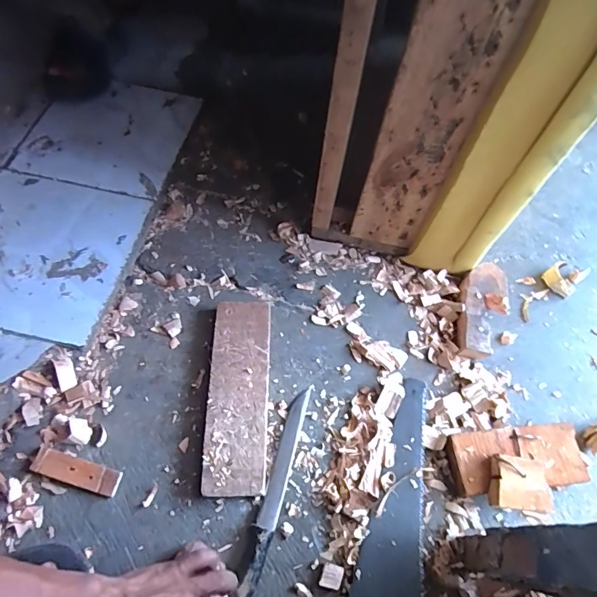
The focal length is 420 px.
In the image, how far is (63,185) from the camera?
0.759 metres

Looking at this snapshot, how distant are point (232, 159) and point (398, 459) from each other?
0.610 metres

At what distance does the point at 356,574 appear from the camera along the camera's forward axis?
507mm

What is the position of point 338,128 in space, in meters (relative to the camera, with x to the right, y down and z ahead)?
(0.053, -0.225, 0.558)

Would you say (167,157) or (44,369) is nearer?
(44,369)

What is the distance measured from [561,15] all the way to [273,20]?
784 millimetres

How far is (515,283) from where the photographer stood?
0.733 meters

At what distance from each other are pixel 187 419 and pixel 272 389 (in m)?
0.126

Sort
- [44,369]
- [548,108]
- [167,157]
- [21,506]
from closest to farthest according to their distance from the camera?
1. [548,108]
2. [21,506]
3. [44,369]
4. [167,157]

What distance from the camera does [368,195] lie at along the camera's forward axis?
2.063 ft

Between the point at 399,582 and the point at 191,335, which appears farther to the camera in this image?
the point at 191,335

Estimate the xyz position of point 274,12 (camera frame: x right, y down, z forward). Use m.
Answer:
(-0.056, -0.667, 0.987)

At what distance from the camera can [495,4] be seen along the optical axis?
0.396 metres

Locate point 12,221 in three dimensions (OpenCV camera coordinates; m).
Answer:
(-0.476, -0.128, 0.704)

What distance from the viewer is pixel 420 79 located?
0.466 meters

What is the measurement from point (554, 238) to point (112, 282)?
79.5cm

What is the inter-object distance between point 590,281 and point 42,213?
964 millimetres

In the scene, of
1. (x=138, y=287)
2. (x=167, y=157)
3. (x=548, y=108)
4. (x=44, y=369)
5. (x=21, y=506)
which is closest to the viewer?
(x=548, y=108)

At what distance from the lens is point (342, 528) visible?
21.08 inches

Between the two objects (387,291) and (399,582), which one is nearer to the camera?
(399,582)

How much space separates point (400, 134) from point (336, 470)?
44.7 cm

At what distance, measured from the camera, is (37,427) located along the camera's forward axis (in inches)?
22.49

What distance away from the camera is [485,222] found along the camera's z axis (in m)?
0.612
